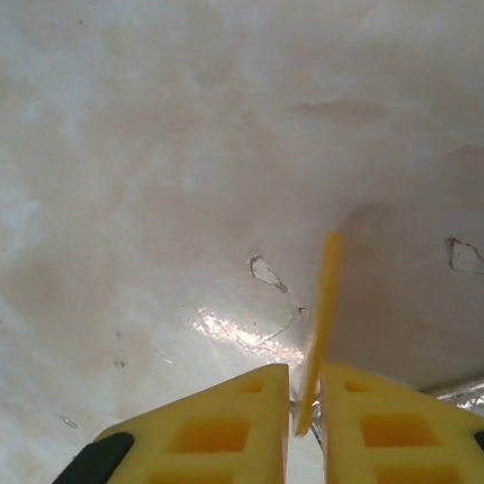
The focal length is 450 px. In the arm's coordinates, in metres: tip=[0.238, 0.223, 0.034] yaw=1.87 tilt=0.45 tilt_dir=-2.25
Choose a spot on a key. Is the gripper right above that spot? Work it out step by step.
Key: pixel (327, 300)
Where the gripper would land: (330, 341)
Error right in the picture ≈ -0.001 m
Error up in the picture ≈ 0.012 m
Picture right, in the arm's axes = (cos(yaw), sin(yaw)) = (cos(1.87), sin(1.87)) = (-0.295, 0.956)
Picture up, in the arm's axes = (-sin(yaw), cos(yaw)) = (-0.956, -0.295)
Move = error right × picture right + error up × picture up = -0.001 × (-0.295, 0.956) + 0.012 × (-0.956, -0.295) = (-0.011, -0.004) m
Target = tip + move = (0.238, 0.223) + (-0.011, -0.004) = (0.227, 0.219) m
Length of the move = √((-0.011)² + (-0.004)²) = 0.012 m
Lined up (within 0.02 m)? 0.012 < 0.02, so yes
